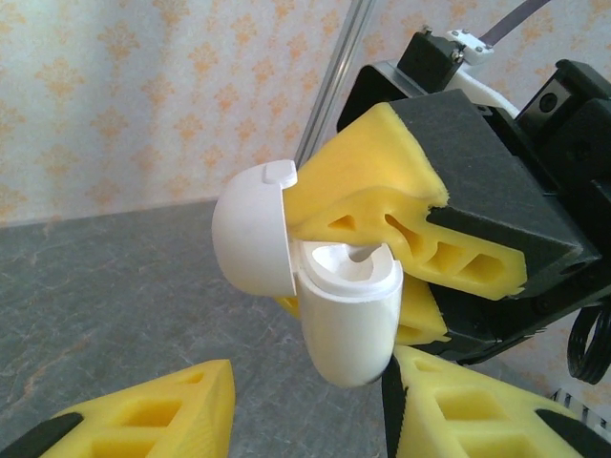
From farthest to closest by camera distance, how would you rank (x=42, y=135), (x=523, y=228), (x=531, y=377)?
1. (x=531, y=377)
2. (x=42, y=135)
3. (x=523, y=228)

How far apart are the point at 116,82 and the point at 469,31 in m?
0.625

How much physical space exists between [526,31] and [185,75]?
0.588 meters

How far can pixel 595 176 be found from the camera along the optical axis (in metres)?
0.099

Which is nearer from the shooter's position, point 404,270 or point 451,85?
point 404,270

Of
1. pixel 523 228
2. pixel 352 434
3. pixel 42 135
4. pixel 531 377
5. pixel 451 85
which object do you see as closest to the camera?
pixel 523 228

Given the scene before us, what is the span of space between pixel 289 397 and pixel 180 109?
507mm

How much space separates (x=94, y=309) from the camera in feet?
1.584

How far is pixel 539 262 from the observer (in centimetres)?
8.5

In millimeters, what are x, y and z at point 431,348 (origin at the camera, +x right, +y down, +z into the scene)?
(43, 40, 124)

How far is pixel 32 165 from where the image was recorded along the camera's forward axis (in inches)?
21.25

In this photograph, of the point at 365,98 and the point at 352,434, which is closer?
the point at 365,98

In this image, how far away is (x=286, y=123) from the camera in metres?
0.879

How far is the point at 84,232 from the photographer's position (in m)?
0.595

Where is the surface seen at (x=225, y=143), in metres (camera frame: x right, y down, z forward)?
(-0.156, -0.180, 0.781)

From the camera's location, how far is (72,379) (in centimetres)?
39.9

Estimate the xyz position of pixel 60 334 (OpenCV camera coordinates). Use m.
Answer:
(-0.282, 0.123, 0.436)

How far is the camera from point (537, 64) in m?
0.637

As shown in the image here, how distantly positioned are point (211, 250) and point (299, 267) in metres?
0.613

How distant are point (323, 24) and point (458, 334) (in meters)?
0.810

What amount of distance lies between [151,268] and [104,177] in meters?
0.185

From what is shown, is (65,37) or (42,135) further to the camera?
(42,135)

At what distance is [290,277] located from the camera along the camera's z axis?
80 mm
